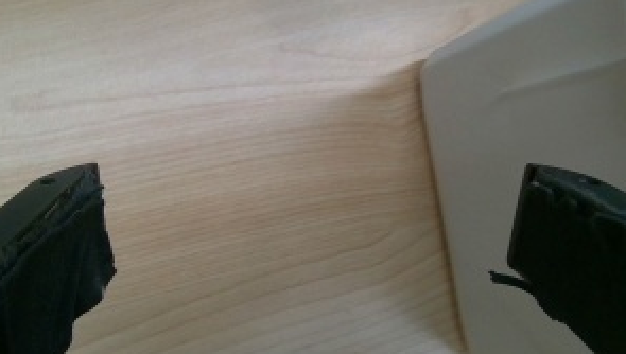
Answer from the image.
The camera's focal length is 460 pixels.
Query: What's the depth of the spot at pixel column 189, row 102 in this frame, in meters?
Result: Close to 0.197 m.
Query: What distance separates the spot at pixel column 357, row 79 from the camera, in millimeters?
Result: About 219 mm.
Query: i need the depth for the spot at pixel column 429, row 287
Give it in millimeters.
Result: Maybe 229 mm.
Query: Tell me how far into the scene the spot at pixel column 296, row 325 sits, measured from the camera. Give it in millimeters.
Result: About 210 mm from the camera.
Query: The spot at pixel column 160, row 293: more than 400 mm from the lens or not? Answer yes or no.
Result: No
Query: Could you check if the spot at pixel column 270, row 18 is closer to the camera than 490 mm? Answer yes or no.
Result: Yes
